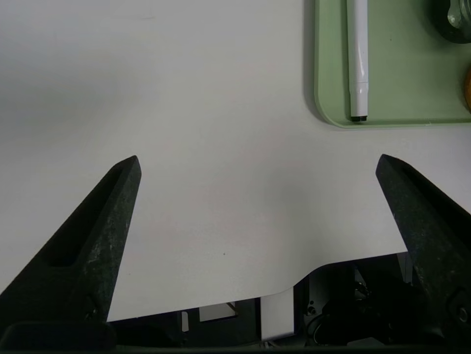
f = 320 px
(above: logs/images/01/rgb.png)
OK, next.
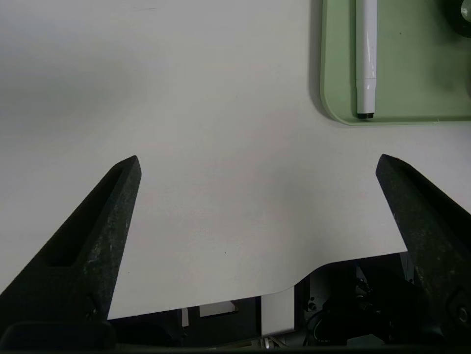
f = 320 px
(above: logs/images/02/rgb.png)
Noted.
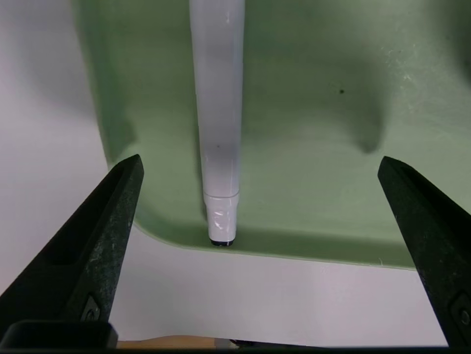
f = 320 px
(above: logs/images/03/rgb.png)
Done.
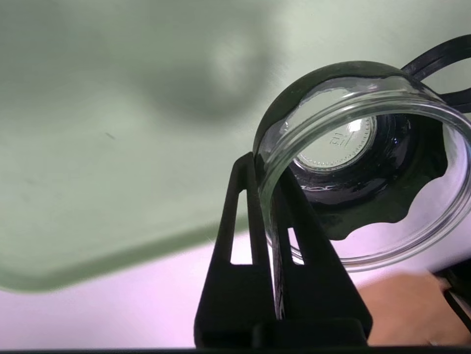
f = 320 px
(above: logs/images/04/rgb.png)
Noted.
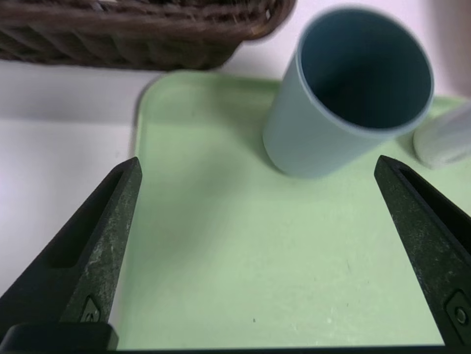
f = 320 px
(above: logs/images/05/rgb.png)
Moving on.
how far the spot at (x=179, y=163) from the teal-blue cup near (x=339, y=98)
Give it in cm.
12.8 cm

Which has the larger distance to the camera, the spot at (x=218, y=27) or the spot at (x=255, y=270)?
The spot at (x=255, y=270)

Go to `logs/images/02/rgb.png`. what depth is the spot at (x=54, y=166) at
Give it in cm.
25.5 cm

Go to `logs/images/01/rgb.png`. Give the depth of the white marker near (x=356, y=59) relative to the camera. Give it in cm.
29.9 cm

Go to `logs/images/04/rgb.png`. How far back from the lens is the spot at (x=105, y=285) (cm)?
22.9 cm

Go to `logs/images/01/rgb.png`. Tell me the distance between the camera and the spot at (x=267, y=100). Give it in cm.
29.8 cm

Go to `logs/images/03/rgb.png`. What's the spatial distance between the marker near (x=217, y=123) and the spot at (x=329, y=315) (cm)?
18.4 cm

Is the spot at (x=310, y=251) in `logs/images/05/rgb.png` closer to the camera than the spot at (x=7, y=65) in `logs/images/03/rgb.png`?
No

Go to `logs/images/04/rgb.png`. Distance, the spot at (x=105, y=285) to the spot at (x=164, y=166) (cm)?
10.6 cm

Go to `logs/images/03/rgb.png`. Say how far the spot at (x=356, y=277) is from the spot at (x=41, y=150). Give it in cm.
19.0 cm

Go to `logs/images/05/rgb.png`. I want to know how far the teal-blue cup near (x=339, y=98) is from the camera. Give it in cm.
23.1 cm

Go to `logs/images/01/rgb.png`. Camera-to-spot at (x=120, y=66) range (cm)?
26.3 cm

